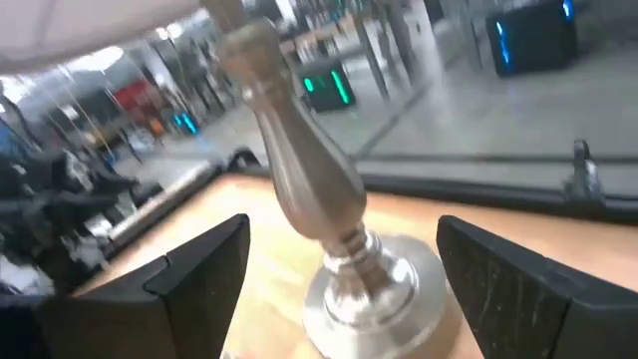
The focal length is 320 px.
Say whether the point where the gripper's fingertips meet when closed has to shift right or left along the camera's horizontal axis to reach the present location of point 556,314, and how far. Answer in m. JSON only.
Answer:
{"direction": "right", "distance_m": 0.034}

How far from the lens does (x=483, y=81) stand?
8.380 feet

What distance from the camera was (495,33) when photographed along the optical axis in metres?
2.297

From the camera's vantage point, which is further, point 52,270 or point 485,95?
point 485,95

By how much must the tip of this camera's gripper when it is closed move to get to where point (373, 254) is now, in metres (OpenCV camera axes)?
(0.030, 0.037, 0.133)

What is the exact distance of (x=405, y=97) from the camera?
2986mm

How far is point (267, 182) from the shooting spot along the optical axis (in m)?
0.635

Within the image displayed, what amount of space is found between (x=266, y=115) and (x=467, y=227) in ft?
0.443

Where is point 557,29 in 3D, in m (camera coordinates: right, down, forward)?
(1.512, -0.958, 2.018)

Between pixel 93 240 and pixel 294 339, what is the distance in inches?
22.79

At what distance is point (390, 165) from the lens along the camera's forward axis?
211.1 centimetres

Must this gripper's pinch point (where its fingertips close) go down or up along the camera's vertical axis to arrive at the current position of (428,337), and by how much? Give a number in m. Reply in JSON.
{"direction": "down", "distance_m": 0.088}

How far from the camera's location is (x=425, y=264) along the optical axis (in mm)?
270

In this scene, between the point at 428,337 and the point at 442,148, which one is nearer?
the point at 428,337

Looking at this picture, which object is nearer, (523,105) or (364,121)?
(523,105)

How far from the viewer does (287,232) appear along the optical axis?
17.83 inches

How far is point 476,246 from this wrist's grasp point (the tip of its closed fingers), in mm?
40

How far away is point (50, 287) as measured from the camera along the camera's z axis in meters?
0.597

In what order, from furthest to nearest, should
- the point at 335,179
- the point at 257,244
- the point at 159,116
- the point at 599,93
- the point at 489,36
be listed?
the point at 159,116
the point at 489,36
the point at 599,93
the point at 257,244
the point at 335,179

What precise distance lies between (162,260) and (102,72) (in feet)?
13.576

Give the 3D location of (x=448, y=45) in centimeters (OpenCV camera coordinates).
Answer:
(145.3, -152.2, 360.0)

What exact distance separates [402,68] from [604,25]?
1.782 metres

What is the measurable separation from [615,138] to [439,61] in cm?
217.0

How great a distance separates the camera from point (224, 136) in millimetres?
3492

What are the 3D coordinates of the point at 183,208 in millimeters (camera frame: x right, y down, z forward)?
(-304, 63, 724)

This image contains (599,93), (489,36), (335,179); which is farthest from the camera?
(489,36)

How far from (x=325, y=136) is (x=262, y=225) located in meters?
0.320
